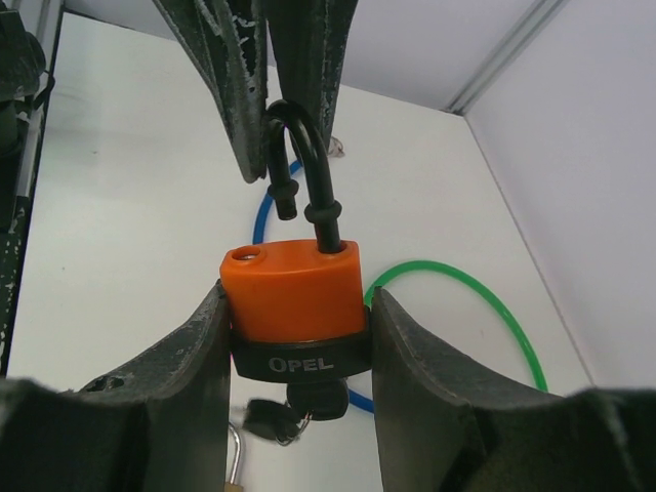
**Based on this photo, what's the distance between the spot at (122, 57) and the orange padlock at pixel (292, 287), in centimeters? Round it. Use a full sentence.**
The distance from the spot at (122, 57) to the orange padlock at pixel (292, 287) is 57 cm.

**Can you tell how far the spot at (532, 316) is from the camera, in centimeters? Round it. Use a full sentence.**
From the viewpoint of this photo, the spot at (532, 316) is 66 cm away.

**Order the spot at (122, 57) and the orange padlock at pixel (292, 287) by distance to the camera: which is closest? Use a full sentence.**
Between the spot at (122, 57) and the orange padlock at pixel (292, 287), the one closer to the camera is the orange padlock at pixel (292, 287).

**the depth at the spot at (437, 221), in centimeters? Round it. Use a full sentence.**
The spot at (437, 221) appears at a camera distance of 67 cm.

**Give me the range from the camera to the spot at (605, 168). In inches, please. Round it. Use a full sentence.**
The range from the camera to the spot at (605, 168) is 26 in.

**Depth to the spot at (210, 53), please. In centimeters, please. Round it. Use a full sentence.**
The camera is separated from the spot at (210, 53) by 12 cm.

